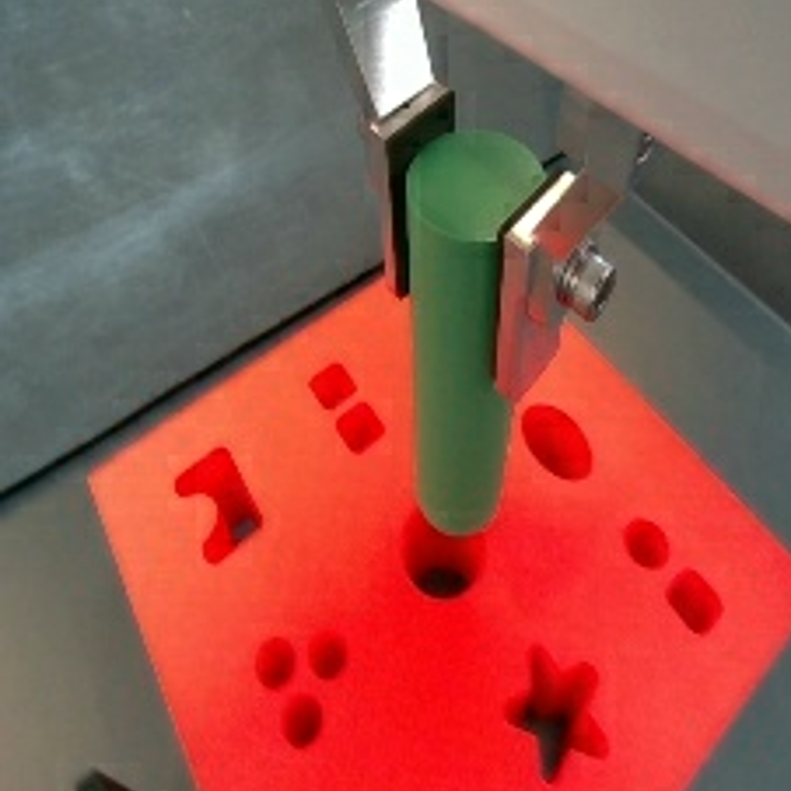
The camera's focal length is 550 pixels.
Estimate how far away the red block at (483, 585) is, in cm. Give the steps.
Actual size: about 22.4 cm
Opposite edges: (198, 780), (684, 449)
Size in the image = sqrt((684 - 198)^2 + (780 - 449)^2) = 588 px
Distance from the camera = focal length * actual size / size in the image = 550 * 22.4 / 588 = 21.0 cm
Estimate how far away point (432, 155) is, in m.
0.128
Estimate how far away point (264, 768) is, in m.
0.189
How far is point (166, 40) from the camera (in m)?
0.320
